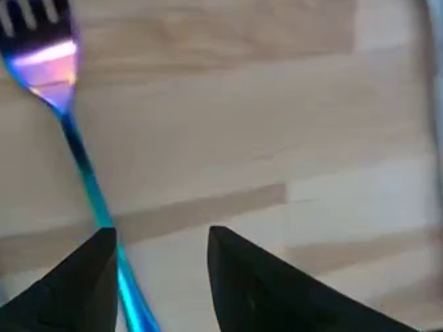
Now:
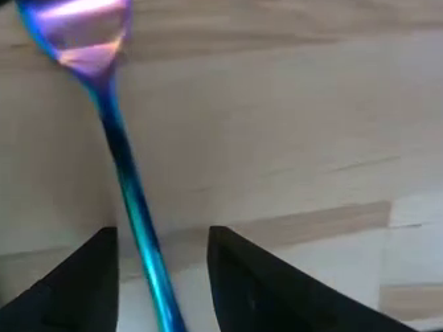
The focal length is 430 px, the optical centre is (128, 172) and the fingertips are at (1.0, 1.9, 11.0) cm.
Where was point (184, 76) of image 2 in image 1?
[123, 98]
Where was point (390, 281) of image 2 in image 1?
[292, 242]
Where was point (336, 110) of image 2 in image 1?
[237, 118]
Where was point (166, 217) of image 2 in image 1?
[117, 202]
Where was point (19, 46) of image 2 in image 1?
[1, 82]
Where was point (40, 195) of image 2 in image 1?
[22, 191]
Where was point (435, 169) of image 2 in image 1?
[315, 158]
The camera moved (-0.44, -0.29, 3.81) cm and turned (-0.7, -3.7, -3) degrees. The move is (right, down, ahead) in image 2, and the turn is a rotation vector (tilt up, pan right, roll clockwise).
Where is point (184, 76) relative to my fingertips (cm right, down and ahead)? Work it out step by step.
In image 1: (123, 98)
Lens distortion: small
Corrected for the turn = (123, 98) rotated by (0.7, 3.7, 3) degrees = (155, 93)
Shift in x = 155 − 184 = -29 px
Pixels from centre = 155 − 128 = 27 px
Depth = (focal length × move right − pixels from centre × move ahead) ÷ shift = (430 × (-0.44) − 27 × 3.81) ÷ (-29) = (-189.2 − 102.87) ÷ (-29) = -292.07 ÷ (-29) = 10.1 cm
Right of the camera = (x − centre x) × depth ÷ focal length = (184 − 128) × 10.1 ÷ 430 = 1.3 cm
Down from the camera = (y − centre y) × depth ÷ focal length = (76 − 172) × 10.1 ÷ 430 = -2.3 cm
Offset = (right, down, depth) − fingertips = (1.3, -2.3, 10.1) − (1.0, 1.9, 11.0) = (0.3, -4.2, -0.9) cm
Between the fingers? no
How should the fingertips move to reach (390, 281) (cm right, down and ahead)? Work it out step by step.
In image 1: (292, 242)
Lens distortion: small
Corrected for the turn = (292, 242) rotated by (0.7, 3.7, 3) degrees = (320, 248)
Shift in x = 320 − 390 = -70 px
Pixels from centre = 320 − 128 = 192 px
Depth = (focal length × move right − pixels from centre × move ahead) ÷ shift = (430 × (-0.44) − 192 × 3.81) ÷ (-70) = (-189.2 − 731.52) ÷ (-70) = -920.72 ÷ (-70) = 13.2 cm
Right of the camera = (x − centre x) × depth ÷ focal length = (390 − 128) × 13.2 ÷ 430 = 8.0 cm
Down from the camera = (y − centre y) × depth ÷ focal length = (281 − 172) × 13.2 ÷ 430 = 3.3 cm
Offset = (right, down, depth) − fingertips = (8.0, 3.3, 13.2) − (1.0, 1.9, 11.0) = (7.0, 1.4, 2.2) cm
Between the fingers? no
